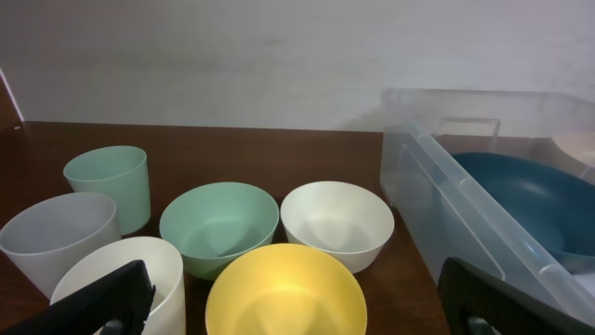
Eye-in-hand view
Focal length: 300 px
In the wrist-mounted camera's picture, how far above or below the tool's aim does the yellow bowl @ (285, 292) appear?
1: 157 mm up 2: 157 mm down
2: 157 mm down

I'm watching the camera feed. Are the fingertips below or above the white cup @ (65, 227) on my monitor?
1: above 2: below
2: below

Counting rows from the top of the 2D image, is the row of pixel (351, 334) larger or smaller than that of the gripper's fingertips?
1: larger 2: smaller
1: larger

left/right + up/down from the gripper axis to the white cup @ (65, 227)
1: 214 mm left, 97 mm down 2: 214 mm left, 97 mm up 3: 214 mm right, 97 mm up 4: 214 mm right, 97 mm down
1: 214 mm left, 97 mm down

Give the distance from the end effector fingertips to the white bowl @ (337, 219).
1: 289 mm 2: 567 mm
1: 289 mm

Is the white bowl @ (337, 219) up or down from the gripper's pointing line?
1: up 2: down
2: down

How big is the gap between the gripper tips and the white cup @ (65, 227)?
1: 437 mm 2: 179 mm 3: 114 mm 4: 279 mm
4: 279 mm

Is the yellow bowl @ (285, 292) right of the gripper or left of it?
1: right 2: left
2: left

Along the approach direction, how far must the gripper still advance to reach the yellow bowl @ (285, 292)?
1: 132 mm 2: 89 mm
1: 132 mm

